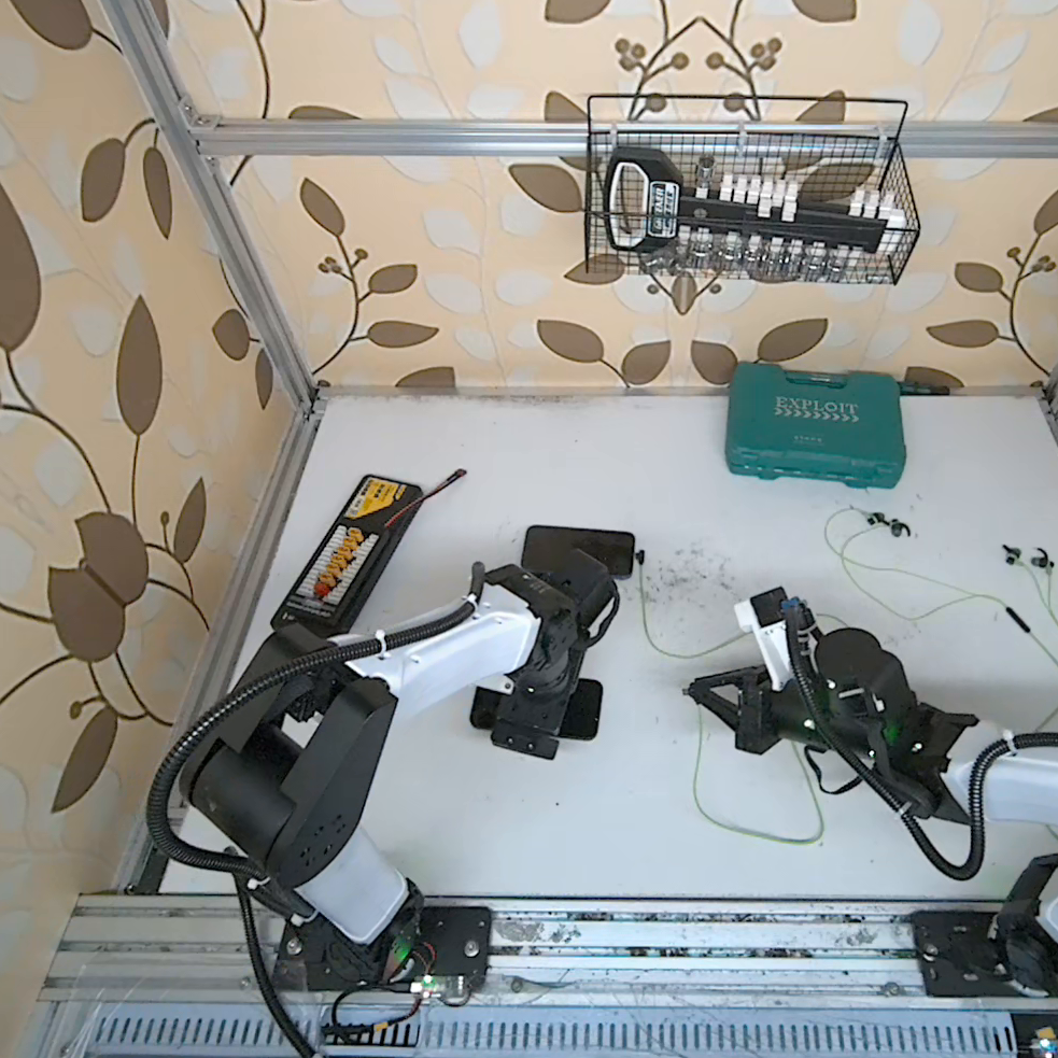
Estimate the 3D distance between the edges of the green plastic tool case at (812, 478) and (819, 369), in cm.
19.4
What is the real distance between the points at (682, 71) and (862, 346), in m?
0.502
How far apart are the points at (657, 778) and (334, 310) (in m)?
0.794
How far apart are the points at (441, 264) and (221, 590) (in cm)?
53.3
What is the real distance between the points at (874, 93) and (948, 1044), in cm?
96.8
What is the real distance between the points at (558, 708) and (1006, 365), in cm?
88.9
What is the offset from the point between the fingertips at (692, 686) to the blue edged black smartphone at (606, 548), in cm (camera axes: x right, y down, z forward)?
-9.8, -12.1, 24.0
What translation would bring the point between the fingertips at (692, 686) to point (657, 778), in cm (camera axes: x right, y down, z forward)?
-3.6, 11.2, 4.0
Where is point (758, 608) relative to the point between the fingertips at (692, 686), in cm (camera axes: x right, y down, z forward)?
5.9, -9.2, -6.3
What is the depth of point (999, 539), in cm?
107.0
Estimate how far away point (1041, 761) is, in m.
0.561
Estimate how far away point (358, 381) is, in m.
1.269
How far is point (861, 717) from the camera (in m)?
0.673
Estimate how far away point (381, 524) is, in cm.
103.4
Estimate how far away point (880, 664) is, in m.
0.658
